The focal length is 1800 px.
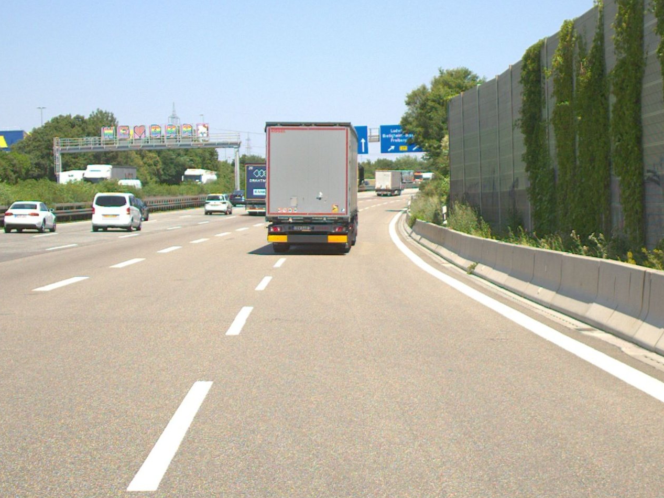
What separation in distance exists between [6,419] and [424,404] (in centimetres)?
322

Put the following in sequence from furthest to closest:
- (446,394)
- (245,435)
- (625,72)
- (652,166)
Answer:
(625,72) > (652,166) > (446,394) > (245,435)

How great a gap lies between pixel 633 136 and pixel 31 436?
70.5 ft

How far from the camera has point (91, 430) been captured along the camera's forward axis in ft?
41.2

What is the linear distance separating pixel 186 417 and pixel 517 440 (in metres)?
2.68

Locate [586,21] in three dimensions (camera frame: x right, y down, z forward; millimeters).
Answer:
(5537, -4906, 38968)

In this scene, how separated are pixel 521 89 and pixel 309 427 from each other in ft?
136

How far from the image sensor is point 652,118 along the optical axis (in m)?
31.0

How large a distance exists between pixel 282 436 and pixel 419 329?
35.0 feet

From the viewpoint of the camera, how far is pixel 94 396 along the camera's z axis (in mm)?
14691

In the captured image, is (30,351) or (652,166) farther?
(652,166)

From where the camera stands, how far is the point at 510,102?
5609 cm

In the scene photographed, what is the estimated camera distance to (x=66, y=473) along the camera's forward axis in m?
10.4

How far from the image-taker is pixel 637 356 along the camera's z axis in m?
18.6

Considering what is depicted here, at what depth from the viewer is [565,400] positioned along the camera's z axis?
14236mm

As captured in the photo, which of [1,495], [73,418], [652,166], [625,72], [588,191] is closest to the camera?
[1,495]

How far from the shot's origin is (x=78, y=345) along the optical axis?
20015 millimetres

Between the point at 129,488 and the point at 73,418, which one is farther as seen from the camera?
the point at 73,418

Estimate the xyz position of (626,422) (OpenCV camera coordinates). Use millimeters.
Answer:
(2126, 1242, 12930)

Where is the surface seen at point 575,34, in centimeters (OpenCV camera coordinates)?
(534, -468, 3928)

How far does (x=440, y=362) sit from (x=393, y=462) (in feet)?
23.5

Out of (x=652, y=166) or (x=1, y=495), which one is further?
(x=652, y=166)

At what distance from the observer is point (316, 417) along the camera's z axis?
43.7 feet
